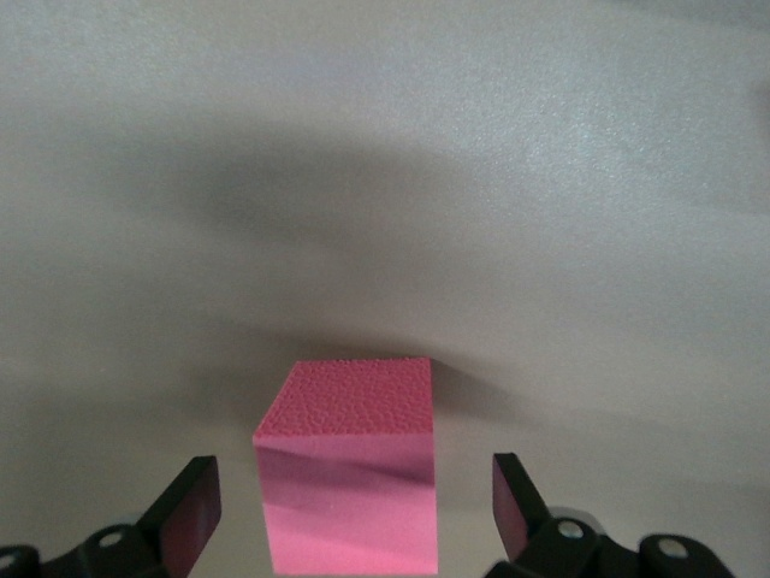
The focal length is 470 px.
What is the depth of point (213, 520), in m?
0.14
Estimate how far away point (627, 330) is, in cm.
19.1
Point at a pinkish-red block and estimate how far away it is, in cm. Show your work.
Pixel: (343, 440)
Edges: (258, 470), (433, 465)
Size in the image = sqrt((433 - 258)^2 + (470 - 465)^2) = 175 px
Real size: about 5.7 cm
Depth = focal length * real size / size in the image = 470 * 5.7 / 175 = 15.3 cm
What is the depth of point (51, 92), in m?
0.18
